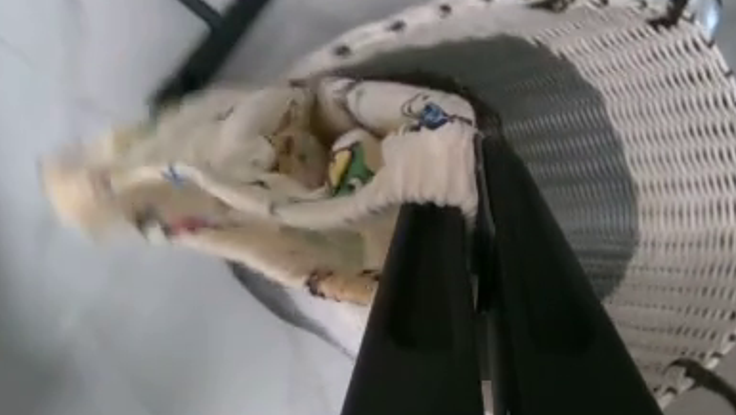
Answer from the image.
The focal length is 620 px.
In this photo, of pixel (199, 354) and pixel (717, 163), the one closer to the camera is pixel (717, 163).
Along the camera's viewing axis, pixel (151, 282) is 72.9 centimeters out.
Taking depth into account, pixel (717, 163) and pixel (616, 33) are 18.3 centimeters apart.
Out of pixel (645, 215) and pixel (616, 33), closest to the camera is pixel (616, 33).
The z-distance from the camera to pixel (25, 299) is 67.1 centimeters.
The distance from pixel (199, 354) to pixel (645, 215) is 54.3 centimeters.
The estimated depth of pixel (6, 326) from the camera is 66.5 centimeters.
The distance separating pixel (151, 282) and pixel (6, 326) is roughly 14.5 centimeters.
